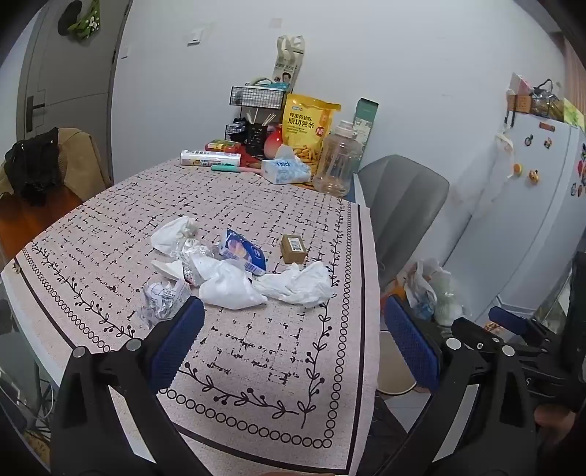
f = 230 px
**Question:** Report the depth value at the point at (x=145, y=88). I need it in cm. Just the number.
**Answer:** 102.6

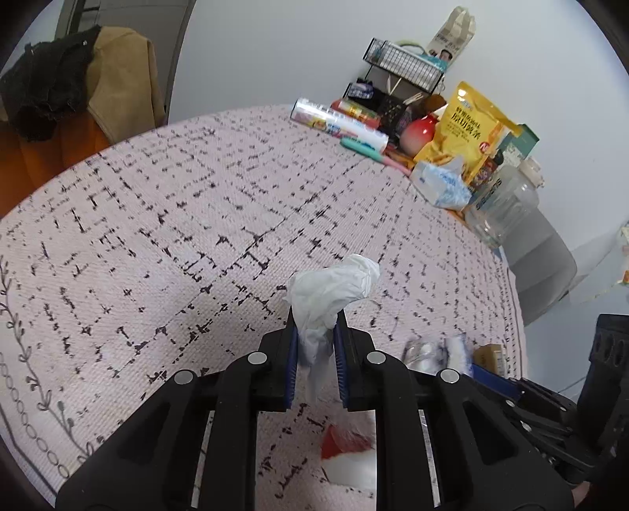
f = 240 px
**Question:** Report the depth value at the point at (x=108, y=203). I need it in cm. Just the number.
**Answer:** 16.3

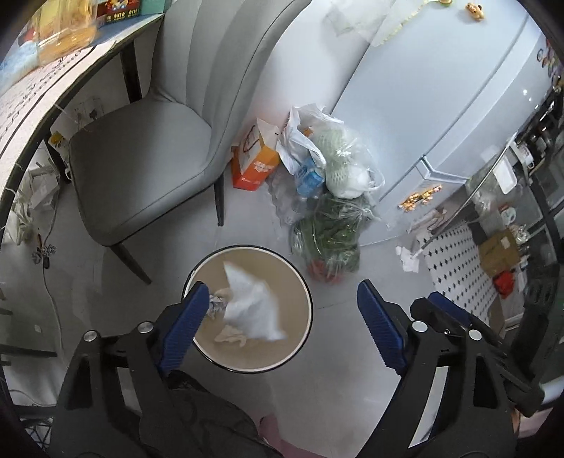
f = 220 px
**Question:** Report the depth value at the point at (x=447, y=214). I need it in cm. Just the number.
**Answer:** 108.6

